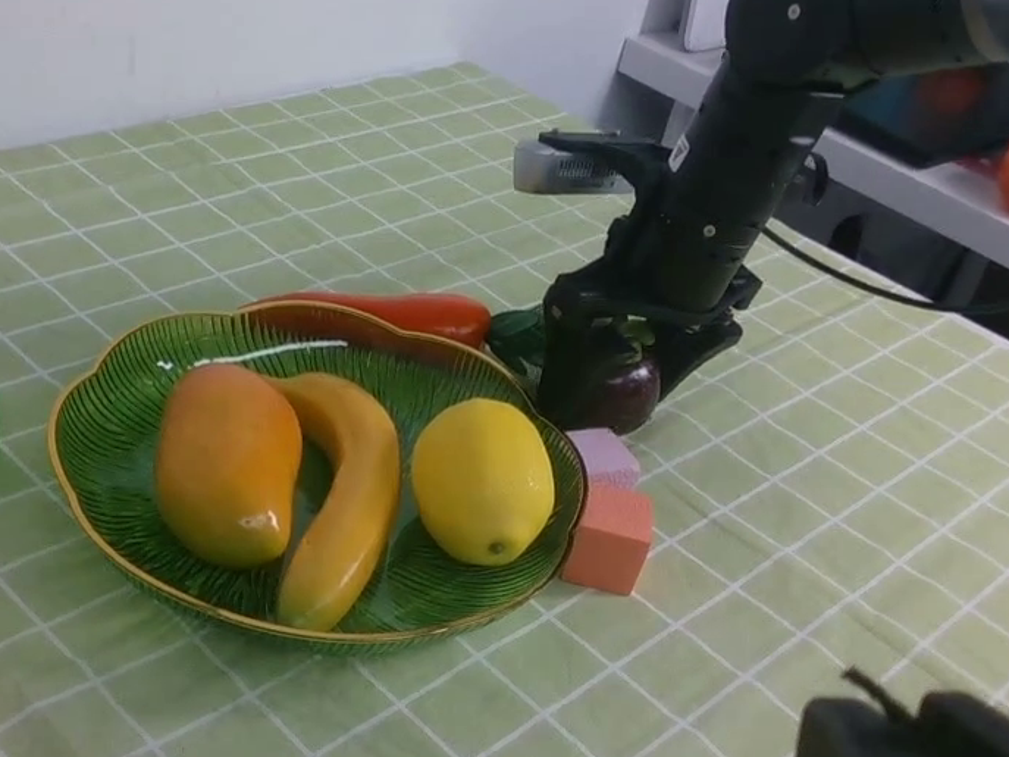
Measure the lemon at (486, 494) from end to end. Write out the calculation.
True size ≈ 7.7 cm
Edges: (456, 404), (509, 561)
Size in pixels = sqrt((509 - 456)^2 + (561 - 404)^2) = 166 px
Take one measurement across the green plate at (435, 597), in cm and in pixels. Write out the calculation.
True size ≈ 24.0 cm
Edges: (63, 394), (564, 556)
Size in pixels = sqrt((564 - 63)^2 + (556 - 394)^2) = 527 px
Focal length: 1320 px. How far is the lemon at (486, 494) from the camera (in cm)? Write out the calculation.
Depth = focal length * true size / size in pixels = 1320 * 7.7 / 166 = 61.2 cm
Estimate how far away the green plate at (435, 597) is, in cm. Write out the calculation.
Depth = focal length * true size / size in pixels = 1320 * 24.0 / 527 = 60.1 cm
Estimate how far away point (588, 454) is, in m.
0.64
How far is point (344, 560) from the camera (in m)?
0.57
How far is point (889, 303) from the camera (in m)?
0.93
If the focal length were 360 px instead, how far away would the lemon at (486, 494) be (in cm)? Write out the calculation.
Depth = focal length * true size / size in pixels = 360 * 7.7 / 166 = 16.7 cm
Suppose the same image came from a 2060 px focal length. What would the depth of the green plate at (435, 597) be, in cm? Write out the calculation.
Depth = focal length * true size / size in pixels = 2060 * 24.0 / 527 = 93.8 cm
